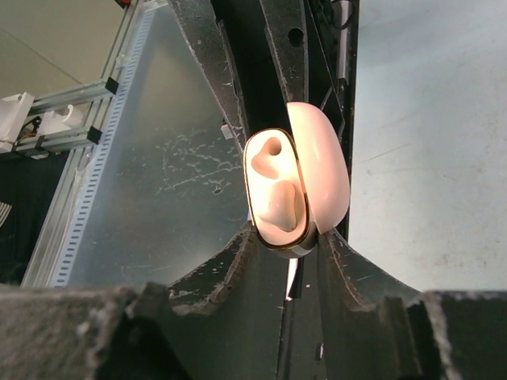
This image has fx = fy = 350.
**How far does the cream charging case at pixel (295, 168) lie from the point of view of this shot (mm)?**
It's roughly 131 millimeters from the lens.

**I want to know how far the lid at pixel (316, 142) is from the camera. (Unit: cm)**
12.2 centimeters, roughly.

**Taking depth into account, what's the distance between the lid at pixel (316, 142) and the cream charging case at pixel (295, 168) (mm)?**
Best guess: 15 millimeters.

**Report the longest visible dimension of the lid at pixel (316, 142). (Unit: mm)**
Probably 46 millimeters.

